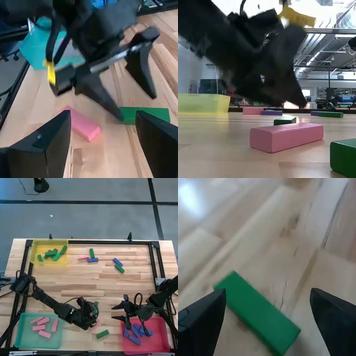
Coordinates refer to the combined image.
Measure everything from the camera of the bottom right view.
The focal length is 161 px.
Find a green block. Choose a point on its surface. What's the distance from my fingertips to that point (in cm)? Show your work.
Where the fingertips would meet: at (270, 296), depth ≈ 11.0 cm
Green block: at (256, 312), depth ≈ 12.3 cm
Forward = object depth − fingertip depth = 12.3 − 11.0 = 1.3 cm
Right of the fingertips ≈ -0.9 cm
Down from the fingertips ≈ 1.5 cm
Distance = √(forward² + right² + down²) = √(1.3² + (-0.9)² + 1.5²) = 2.2 cm
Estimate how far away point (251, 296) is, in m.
0.131
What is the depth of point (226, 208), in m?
0.215
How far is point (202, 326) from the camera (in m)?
0.069
